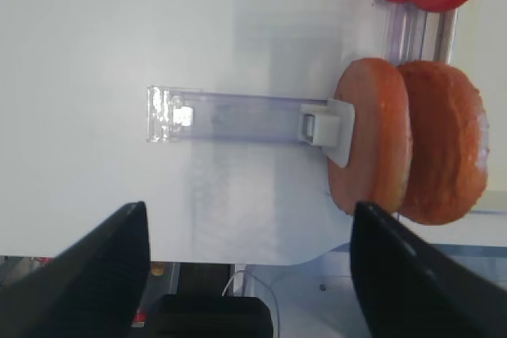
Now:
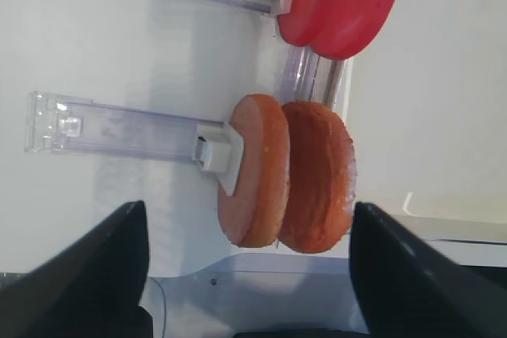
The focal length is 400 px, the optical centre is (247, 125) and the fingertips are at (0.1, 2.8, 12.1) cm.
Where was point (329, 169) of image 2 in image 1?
[456, 123]
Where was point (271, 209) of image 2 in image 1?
[394, 169]
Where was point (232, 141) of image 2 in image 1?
[339, 113]
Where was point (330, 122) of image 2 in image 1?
[450, 74]
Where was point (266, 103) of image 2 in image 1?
[376, 62]
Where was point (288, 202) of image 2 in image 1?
[412, 161]
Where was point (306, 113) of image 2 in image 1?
[420, 72]
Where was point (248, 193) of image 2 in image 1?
[365, 159]
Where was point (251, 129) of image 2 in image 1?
[361, 92]
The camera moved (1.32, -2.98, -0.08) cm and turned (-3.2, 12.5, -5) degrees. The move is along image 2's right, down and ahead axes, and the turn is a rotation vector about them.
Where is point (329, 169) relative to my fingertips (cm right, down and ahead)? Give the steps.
In image 1: (456, 123)
Lens distortion: small
Corrected for the turn = (456, 123) rotated by (3.2, -12.5, 5) degrees = (355, 115)
Shift in y = 115 − 169 = -54 px
Pixels from centre = 115 − 125 = -10 px
Depth = (focal length × move down − pixels from centre × move ahead) / shift = (400 × (-2.98) − (-10) × (-0.08)) / (-54) = (-1192 − 0.8) / (-54) = -1192.8 / (-54) = 22.1 cm
Right of the camera = (x − centre x) × depth / focal length = (329 − 247) × 22.1 / 400 = 4.5 cm
Down from the camera = (y − centre y) × depth / focal length = (169 − 125) × 22.1 / 400 = 2.4 cm
Offset = (right, down, depth) − fingertips = (4.5, 2.4, 22.1) − (0.1, 2.8, 12.1) = (4.4, -0.4, 10.0) cm
Between the fingers? no
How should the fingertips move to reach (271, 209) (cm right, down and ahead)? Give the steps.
In image 1: (394, 169)
Lens distortion: small
Corrected for the turn = (394, 169) rotated by (3.2, -12.5, 5) degrees = (297, 153)
Shift in y = 153 − 209 = -56 px
Pixels from centre = 153 − 125 = 28 px
Depth = (focal length × move down − pixels from centre × move ahead) / shift = (400 × (-2.98) − 28 × (-0.08)) / (-56) = (-1192 − (-2.24)) / (-56) = -1189.76 / (-56) = 21.2 cm
Right of the camera = (x − centre x) × depth / focal length = (271 − 247) × 21.2 / 400 = 1.3 cm
Down from the camera = (y − centre y) × depth / focal length = (209 − 125) × 21.2 / 400 = 4.5 cm
Offset = (right, down, depth) − fingertips = (1.3, 4.5, 21.2) − (0.1, 2.8, 12.1) = (1.2, 1.7, 9.1) cm
Between the fingers? no
